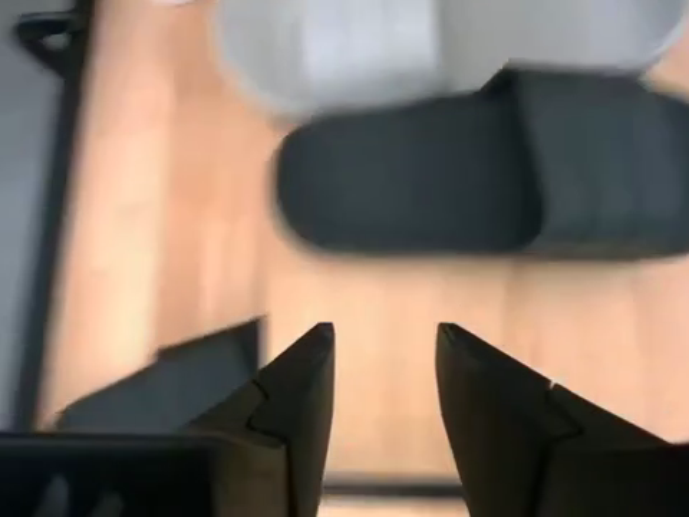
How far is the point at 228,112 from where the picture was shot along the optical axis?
1.527ft

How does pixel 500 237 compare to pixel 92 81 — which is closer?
pixel 500 237

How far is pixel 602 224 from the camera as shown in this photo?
211mm

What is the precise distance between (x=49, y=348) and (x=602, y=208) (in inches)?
18.20

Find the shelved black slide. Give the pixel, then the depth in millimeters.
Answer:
(521, 165), 230 millimeters

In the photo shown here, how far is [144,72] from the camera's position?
1.601 ft

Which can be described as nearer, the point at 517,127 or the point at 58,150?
the point at 517,127

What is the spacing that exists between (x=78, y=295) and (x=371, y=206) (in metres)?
0.341

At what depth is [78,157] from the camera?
0.474m

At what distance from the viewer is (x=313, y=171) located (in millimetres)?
245

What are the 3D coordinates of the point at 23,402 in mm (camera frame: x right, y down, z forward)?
(-284, 128, 407)

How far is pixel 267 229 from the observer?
43.3 centimetres

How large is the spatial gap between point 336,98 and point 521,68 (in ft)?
0.319

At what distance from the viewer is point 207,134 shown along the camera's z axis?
46.3cm

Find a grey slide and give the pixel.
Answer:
(329, 50)

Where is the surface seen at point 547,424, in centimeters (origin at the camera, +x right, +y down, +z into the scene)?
(2.7, 2.2, 6.1)

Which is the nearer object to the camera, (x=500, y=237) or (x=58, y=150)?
(x=500, y=237)

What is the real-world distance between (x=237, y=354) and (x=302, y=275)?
0.416ft

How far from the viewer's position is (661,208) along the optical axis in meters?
0.216
